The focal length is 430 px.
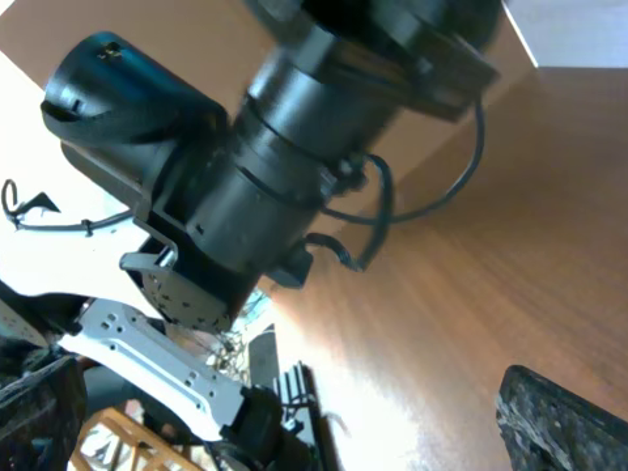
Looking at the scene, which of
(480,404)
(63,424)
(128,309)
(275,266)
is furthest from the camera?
(480,404)

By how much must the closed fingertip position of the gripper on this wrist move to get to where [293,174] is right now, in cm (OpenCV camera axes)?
(-0.4, -5.9, 7.4)

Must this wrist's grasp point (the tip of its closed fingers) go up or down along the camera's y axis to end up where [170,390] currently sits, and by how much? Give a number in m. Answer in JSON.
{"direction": "down", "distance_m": 0.127}

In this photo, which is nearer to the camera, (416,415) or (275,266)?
(275,266)

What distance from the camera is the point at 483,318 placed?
1.846ft

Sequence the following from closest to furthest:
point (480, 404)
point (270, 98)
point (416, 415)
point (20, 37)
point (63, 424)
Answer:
point (63, 424), point (270, 98), point (480, 404), point (416, 415), point (20, 37)

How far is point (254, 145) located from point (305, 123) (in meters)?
0.024

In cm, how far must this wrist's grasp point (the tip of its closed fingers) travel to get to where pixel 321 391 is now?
60.8

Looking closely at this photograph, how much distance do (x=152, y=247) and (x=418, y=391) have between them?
16.78 inches

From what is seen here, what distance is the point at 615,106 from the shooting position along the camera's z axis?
2.280 ft

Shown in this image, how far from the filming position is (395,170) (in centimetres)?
101.0

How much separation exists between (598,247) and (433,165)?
468 mm

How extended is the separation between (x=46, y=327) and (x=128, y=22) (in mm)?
673

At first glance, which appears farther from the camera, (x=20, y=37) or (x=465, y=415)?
(x=20, y=37)

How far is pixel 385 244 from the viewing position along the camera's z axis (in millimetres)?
855

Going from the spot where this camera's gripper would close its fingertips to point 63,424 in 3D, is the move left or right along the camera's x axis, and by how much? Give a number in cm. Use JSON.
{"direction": "left", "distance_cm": 4.6}

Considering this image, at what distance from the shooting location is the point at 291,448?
0.525 meters

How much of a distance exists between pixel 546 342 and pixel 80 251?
1.559 ft

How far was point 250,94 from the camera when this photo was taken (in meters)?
0.164

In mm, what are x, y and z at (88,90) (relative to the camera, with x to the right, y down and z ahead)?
(-94, -60, 171)

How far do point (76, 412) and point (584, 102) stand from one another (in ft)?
2.920

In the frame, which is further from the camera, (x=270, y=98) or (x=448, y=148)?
(x=448, y=148)

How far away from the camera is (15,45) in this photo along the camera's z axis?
2.608 ft

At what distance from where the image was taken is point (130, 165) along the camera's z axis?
7.15 inches

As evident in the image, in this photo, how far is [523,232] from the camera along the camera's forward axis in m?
0.627

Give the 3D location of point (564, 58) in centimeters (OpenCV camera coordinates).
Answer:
(50.3, -35.6, 86.6)

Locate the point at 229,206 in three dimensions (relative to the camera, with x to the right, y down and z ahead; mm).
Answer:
(-36, -13, 180)
